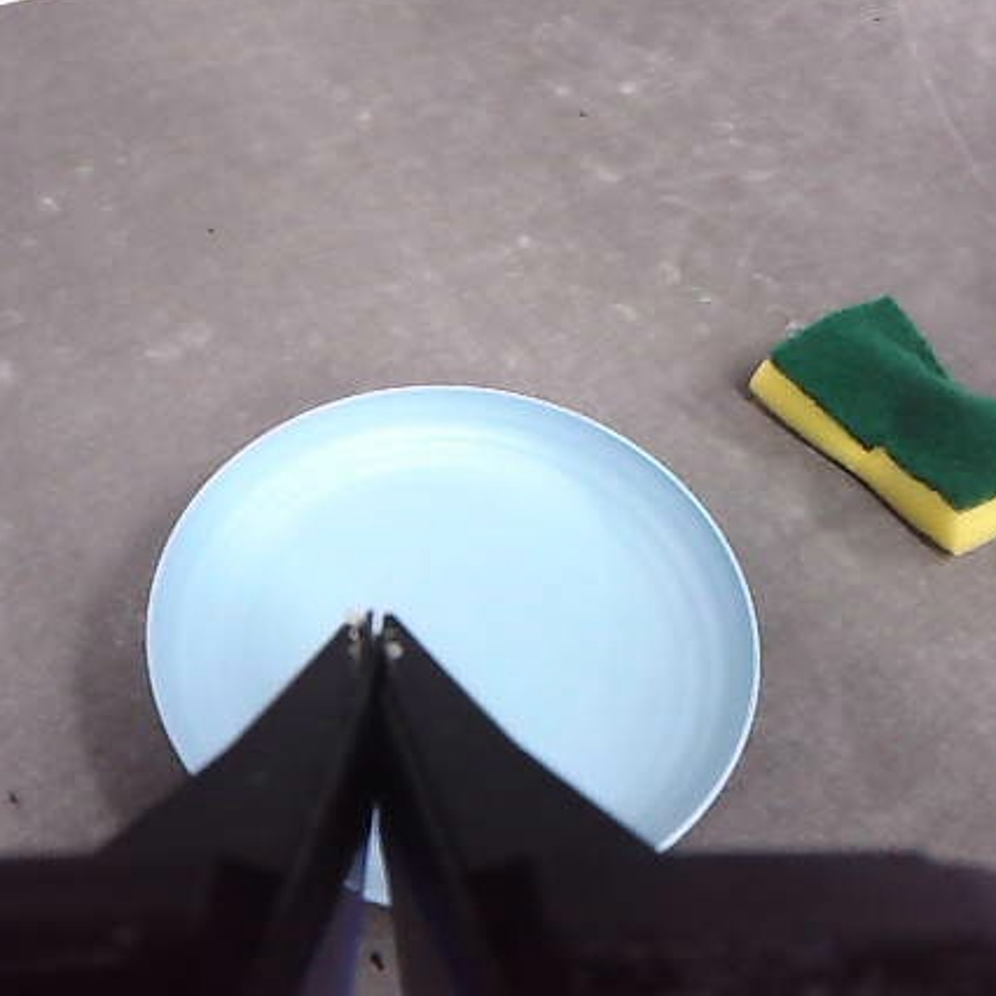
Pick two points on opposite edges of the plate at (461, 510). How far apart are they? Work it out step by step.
Physical size ≈ 20.0 cm
Edges: (164, 550), (755, 648)
Size in the image = √((755 − 164)² + (648 − 550)²) = 599 px
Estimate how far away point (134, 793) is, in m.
0.337
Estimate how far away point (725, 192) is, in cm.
55.8
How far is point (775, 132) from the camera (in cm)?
59.6
